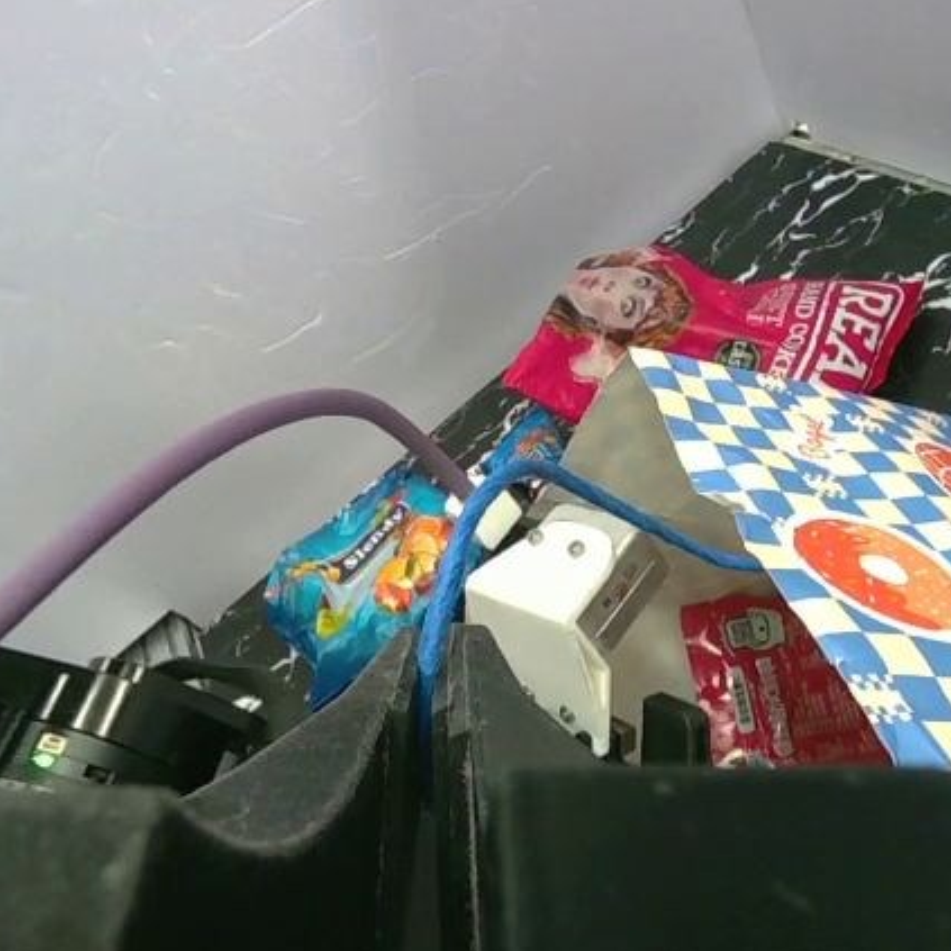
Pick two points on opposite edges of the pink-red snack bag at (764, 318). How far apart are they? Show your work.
Real span ≈ 26.0 cm
Opposite edges: (530, 342), (919, 303)
Span in the image = √((919 − 530)² + (342 − 303)²) = 391 px
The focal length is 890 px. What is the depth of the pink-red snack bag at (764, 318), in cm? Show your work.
Depth = focal length × real span / span in the image = 890 × 26.0 / 391 = 59.2 cm
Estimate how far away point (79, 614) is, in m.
0.799
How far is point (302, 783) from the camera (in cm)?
8.3
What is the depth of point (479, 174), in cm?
72.9
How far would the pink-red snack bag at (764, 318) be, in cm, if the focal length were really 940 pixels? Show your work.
Depth = focal length × real span / span in the image = 940 × 26.0 / 391 = 62.5 cm
